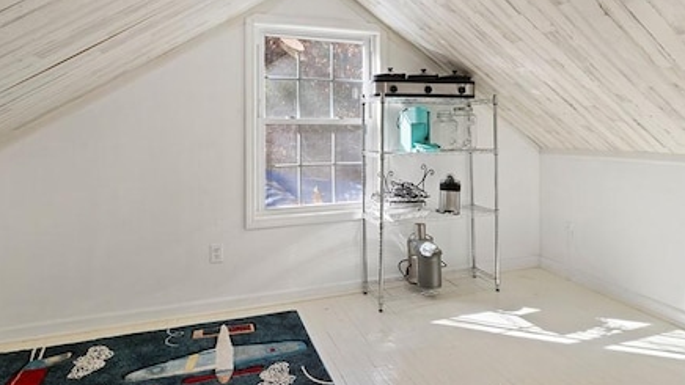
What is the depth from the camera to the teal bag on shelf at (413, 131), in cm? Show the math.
Edge pixels: (411, 106), (411, 151)
Actual size parallel to the image plane ≈ 32.2 cm
Apparent size = 151 - 106 = 45 px
Focal length ≈ 480 px
Distance from the camera = focal length · actual size / apparent size = 480 · 32.2 / 45 = 343.5 cm
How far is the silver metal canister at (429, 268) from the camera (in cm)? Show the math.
Edge pixels: (429, 240), (429, 290)
Actual size parallel to the image plane ≈ 33.8 cm
Apparent size = 290 - 240 = 50 px
Distance from the camera = focal length · actual size / apparent size = 480 · 33.8 / 50 = 324.5 cm
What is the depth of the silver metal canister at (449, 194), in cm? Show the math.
Edge pixels: (450, 174), (449, 213)
Actual size parallel to the image plane ≈ 27.9 cm
Apparent size = √((450 - 449)² + (213 - 174)²) = 39 px
Distance from the camera = focal length · actual size / apparent size = 480 · 27.9 / 39 = 343.4 cm
